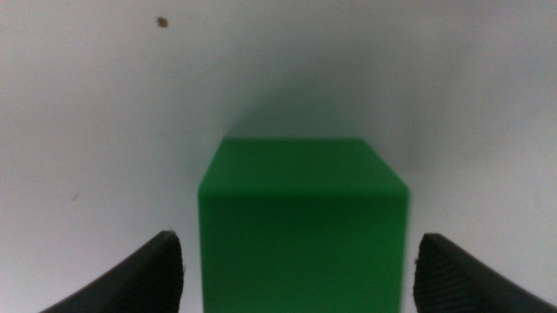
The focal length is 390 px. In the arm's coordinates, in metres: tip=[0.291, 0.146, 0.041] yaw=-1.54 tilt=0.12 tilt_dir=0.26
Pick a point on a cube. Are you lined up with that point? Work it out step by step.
Cube: at (303, 228)
Where the gripper would land: (300, 260)
Gap right in the image ≈ 0.000 m
Gap up in the image ≈ 0.015 m
Image right, in the arm's axes = (cos(yaw), sin(yaw)) = (cos(-1.54), sin(-1.54)) = (0.031, -1.000)
Image up, in the arm's axes = (-sin(yaw), cos(yaw)) = (1.000, 0.031)
Move = gap right × image right + gap up × image up = 0.000 × (0.031, -1.000) + 0.015 × (1.000, 0.031) = (0.015, 0.000) m
New position = tip + move = (0.291, 0.146) + (0.015, 0.000) = (0.306, 0.146) m
Length of the move = √(0.015² + 0.000²) = 0.015 m
Lined up (within 0.02 m)? 0.015 < 0.02, so yes
